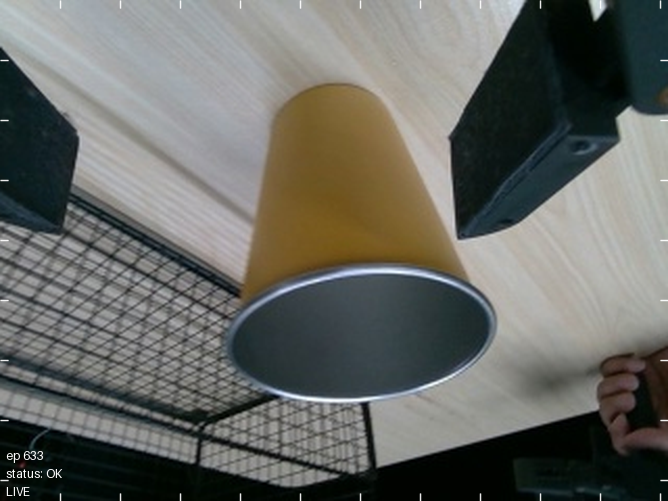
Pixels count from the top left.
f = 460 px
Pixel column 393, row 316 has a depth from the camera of 0.19 m.
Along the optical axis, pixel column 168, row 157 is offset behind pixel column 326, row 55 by 0.03 m.
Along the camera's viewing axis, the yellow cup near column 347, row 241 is 0.12 m out.
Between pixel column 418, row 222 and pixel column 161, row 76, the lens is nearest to pixel column 418, row 222.
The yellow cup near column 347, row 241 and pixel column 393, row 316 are 0.08 m apart.
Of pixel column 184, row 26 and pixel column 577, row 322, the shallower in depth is pixel column 184, row 26.
